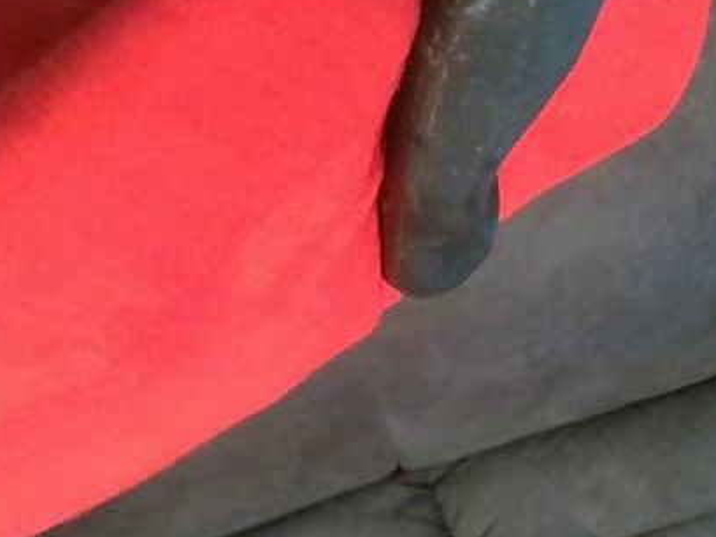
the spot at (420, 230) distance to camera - 0.075 m
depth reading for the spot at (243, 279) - 0.067 m
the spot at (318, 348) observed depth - 0.102 m
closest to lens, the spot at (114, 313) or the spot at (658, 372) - The spot at (114, 313)
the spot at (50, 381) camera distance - 0.062 m
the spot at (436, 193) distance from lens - 0.068 m
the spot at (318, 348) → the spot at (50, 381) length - 0.046 m
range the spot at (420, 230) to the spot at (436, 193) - 0.007 m
